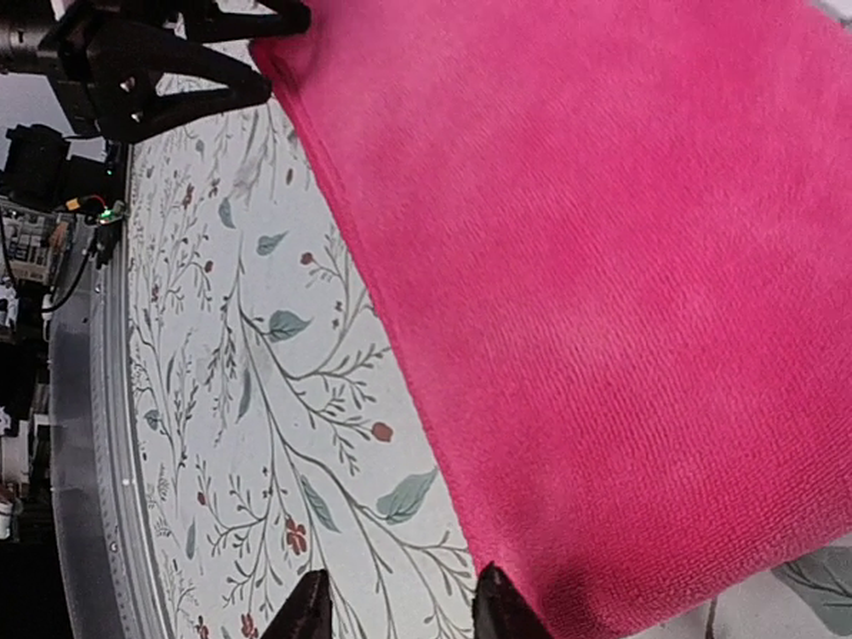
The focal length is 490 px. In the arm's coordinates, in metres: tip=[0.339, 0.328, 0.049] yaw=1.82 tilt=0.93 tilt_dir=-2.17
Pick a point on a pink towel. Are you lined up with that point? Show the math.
Pink towel: pixel (589, 196)
Where the gripper would land if lowered straight down: (479, 559)
Offset right in the picture ≈ 0.038 m
Offset up in the picture ≈ 0.084 m
Picture right, in the arm's axes = (cos(yaw), sin(yaw)) = (cos(1.82), sin(1.82)) = (-0.247, 0.969)
Picture up, in the arm's axes = (-sin(yaw), cos(yaw)) = (-0.969, -0.247)
Move = offset right × picture right + offset up × picture up = 0.038 × (-0.247, 0.969) + 0.084 × (-0.969, -0.247) = (-0.091, 0.016) m
New position = tip + move = (0.339, 0.328) + (-0.091, 0.016) = (0.248, 0.344) m
Length of the move = √((-0.091)² + 0.016²) = 0.092 m
Lined up (within 0.02 m)? 0.092 ≥ 0.02, so no
